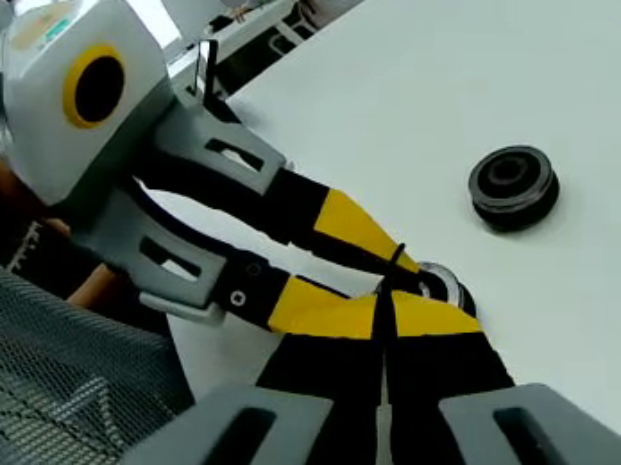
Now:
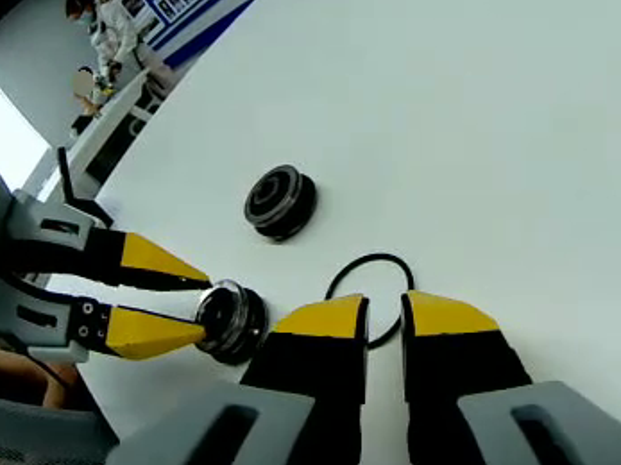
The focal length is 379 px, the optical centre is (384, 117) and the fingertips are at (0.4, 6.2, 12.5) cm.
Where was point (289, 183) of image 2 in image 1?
[539, 173]
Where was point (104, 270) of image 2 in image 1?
[285, 227]
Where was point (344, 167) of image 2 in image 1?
[589, 170]
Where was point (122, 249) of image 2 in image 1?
[320, 208]
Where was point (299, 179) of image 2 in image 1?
[549, 172]
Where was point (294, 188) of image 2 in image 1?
[545, 181]
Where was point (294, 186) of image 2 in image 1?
[545, 179]
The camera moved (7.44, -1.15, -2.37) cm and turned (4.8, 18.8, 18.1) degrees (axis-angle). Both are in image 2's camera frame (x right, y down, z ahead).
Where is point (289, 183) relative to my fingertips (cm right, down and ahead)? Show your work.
Match in image 1: (539, 173)
Lens distortion: too large to triangulate
Estimated depth ≈ 20.1 cm
Right of the camera ≈ -5.2 cm
Down from the camera ≈ 3.6 cm
Offset = (right, down, depth) − fingertips = (-5.2, 3.6, 20.1) − (0.4, 6.2, 12.5) = (-5.6, -2.6, 7.6) cm
Would the fingertips close on that exact spot? no
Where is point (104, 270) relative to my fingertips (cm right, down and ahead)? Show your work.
Match in image 1: (285, 227)
Lens distortion: too large to triangulate
Estimated depth ≈ 14.2 cm
Right of the camera ≈ -14.3 cm
Down from the camera ≈ 7.8 cm
Offset = (right, down, depth) − fingertips = (-14.3, 7.8, 14.2) − (0.4, 6.2, 12.5) = (-14.7, 1.6, 1.7) cm
Would the fingertips close on that exact spot? no
